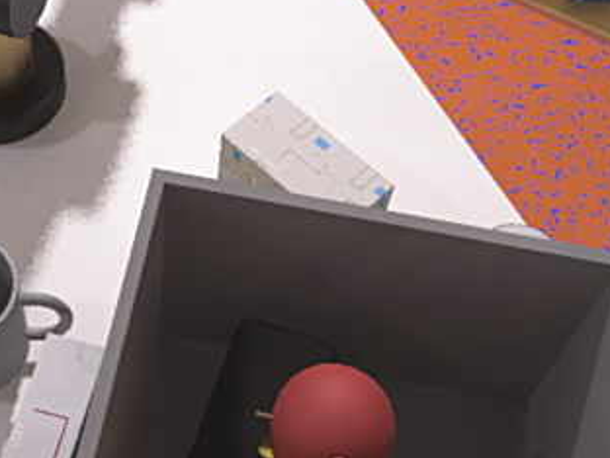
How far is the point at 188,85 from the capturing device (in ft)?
3.41

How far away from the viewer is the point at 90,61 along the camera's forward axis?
1.04m

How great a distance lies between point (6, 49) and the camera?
3.021ft

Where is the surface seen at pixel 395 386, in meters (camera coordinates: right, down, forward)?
(0.068, 0.120, 0.909)

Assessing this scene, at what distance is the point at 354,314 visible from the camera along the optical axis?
2.734 ft

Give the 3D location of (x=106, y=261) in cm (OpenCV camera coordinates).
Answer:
(-16.0, 2.6, 93.9)

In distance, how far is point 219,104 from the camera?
3.382ft

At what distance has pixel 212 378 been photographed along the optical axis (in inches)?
35.22

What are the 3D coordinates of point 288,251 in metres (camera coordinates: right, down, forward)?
(-0.011, 0.015, 0.773)

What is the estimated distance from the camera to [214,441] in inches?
31.01

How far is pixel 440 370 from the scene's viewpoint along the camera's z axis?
888 millimetres

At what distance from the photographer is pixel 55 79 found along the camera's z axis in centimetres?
98.3
